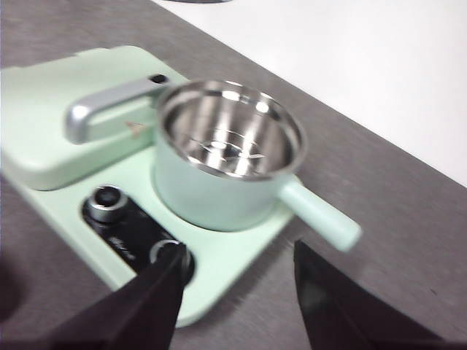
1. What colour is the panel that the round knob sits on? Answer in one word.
Black
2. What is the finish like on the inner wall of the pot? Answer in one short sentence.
It is smooth and shiny, with light and dark reflections.
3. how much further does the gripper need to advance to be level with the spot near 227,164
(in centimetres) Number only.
25.6
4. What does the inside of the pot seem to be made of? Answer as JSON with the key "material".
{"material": "metal"}
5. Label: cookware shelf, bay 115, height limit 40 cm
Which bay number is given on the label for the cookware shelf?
Bay 115
